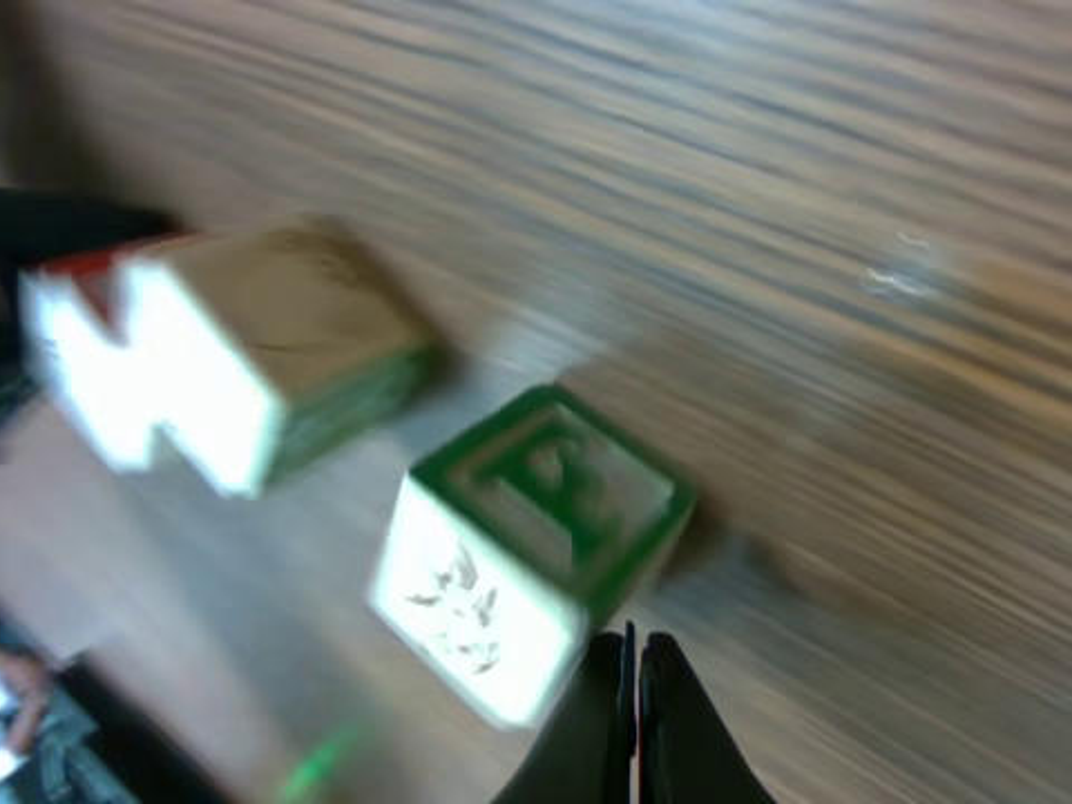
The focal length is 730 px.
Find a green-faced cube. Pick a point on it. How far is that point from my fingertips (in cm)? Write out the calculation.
Where the fingertips would meet: pixel (635, 665), depth: about 9.5 cm
Green-faced cube: pixel (546, 505), depth: about 9.3 cm
Ahead = object depth - fingertip depth = 9.3 - 9.5 = -0.2 cm
Right of the fingertips: about -1.1 cm
Down from the fingertips: about -2.1 cm
Distance = sqrt(ahead^2 + right^2 + down^2) = sqrt((-0.2)^2 + (-1.1)^2 + (-2.1)^2) = 2.4 cm
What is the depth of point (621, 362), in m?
0.102
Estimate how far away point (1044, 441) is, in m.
0.076
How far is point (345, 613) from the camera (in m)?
0.184
